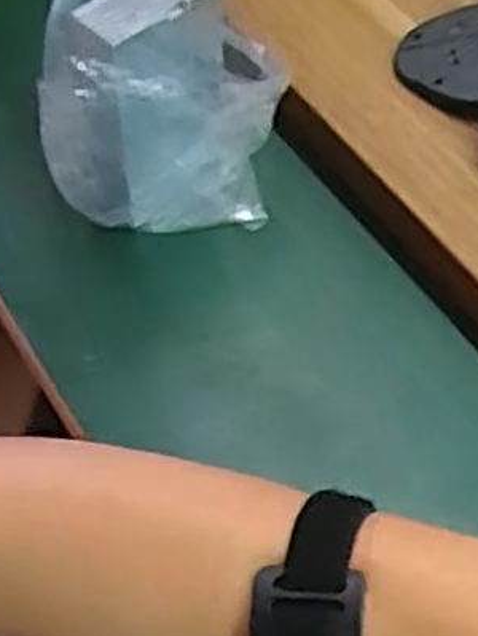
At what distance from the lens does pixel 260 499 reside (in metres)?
0.344

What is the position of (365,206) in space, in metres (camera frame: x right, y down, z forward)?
(0.062, -0.054, 0.494)

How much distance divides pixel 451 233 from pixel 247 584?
0.214 m

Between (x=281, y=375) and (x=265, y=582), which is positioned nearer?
(x=265, y=582)

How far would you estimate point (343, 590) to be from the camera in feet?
1.017

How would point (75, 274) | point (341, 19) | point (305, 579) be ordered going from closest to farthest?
point (305, 579), point (75, 274), point (341, 19)

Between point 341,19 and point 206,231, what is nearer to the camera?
point 206,231

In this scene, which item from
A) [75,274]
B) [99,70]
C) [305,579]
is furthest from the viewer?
[75,274]

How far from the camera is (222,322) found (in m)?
0.459

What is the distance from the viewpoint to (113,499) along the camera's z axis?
343mm

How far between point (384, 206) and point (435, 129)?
50mm

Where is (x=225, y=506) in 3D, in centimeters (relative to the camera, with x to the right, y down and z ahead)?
(-0.4, 6.3, 34.1)

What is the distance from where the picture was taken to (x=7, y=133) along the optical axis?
0.516 meters

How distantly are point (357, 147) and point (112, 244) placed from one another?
0.128 m

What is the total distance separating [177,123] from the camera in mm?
437

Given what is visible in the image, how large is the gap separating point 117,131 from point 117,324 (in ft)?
0.279

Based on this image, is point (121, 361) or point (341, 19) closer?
point (121, 361)

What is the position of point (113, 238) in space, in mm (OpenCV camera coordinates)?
(-58, -37, 487)

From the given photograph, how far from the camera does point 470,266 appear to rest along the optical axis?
1.497 feet

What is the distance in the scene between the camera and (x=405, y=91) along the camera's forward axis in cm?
52.5

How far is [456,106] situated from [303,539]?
10.71 inches

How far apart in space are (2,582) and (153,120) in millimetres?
197

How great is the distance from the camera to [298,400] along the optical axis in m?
0.434
